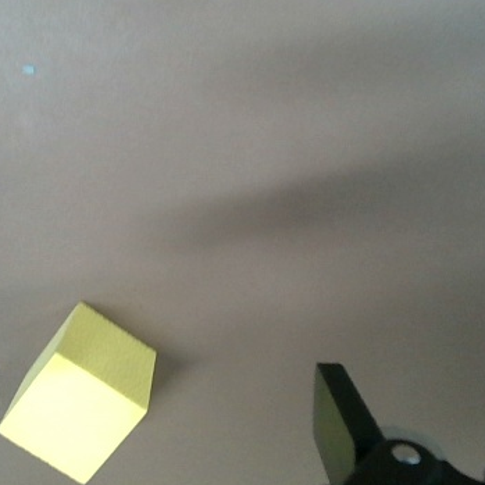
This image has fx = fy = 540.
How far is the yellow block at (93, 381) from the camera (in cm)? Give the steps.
Physical size ≈ 8.5 cm
Edges: (42, 459), (127, 333)
Size in pixels = √((127 - 42)² + (459 - 333)²) = 152 px
Distance from the camera = focal length × physical size / size in pixels = 540 × 8.5 / 152 = 30.2 cm
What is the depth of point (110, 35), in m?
0.299
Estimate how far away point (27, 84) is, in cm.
30.7
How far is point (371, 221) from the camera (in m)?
0.323
